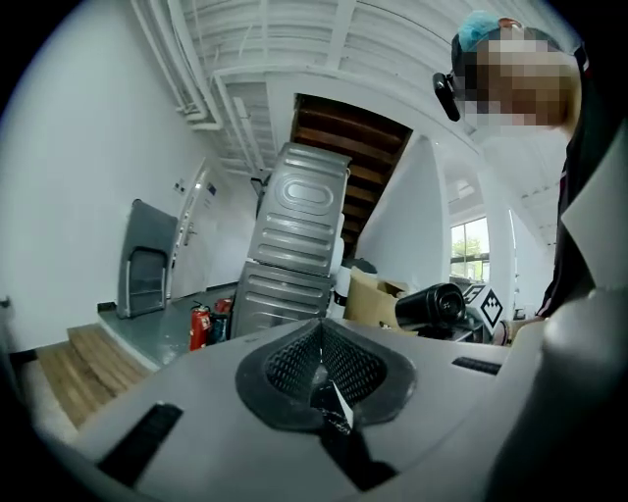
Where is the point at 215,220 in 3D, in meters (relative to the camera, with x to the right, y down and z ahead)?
(-1.802, -0.508, 2.340)

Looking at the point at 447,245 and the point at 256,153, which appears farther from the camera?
the point at 256,153

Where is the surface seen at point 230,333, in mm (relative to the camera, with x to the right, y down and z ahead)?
(-508, 509, 735)

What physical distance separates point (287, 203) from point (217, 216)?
2.239 metres

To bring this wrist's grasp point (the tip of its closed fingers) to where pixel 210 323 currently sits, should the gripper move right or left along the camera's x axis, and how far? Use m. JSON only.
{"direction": "left", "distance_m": 0.764}

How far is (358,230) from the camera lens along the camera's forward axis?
2.344 metres

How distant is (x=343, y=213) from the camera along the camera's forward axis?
6.924 feet

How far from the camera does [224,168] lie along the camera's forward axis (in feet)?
7.209

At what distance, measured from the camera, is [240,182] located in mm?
2813

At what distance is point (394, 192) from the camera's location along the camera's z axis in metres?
1.714

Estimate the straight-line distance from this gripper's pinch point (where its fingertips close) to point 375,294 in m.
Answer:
0.673

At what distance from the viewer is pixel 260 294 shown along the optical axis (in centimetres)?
77.2

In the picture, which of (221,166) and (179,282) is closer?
(179,282)

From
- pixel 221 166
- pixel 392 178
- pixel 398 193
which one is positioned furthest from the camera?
pixel 221 166

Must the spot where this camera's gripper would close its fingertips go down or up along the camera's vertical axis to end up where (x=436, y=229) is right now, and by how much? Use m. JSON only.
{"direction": "up", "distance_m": 0.202}

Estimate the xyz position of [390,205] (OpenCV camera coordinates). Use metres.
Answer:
(0.975, -0.566, 1.788)

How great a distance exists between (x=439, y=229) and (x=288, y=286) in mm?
1187

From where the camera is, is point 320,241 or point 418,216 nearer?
point 320,241

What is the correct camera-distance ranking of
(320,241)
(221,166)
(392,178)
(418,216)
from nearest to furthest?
1. (320,241)
2. (418,216)
3. (392,178)
4. (221,166)

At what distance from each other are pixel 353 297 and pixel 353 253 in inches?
72.17

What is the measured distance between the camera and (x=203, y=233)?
81.75 inches

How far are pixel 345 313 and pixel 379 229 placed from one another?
1397 millimetres

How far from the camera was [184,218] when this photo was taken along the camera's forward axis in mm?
1618

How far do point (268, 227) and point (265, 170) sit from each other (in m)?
2.077

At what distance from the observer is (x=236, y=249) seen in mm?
3344

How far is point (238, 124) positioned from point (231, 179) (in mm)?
1426

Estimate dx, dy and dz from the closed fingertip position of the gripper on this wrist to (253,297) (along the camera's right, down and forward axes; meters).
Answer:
(-0.353, 0.221, 0.655)
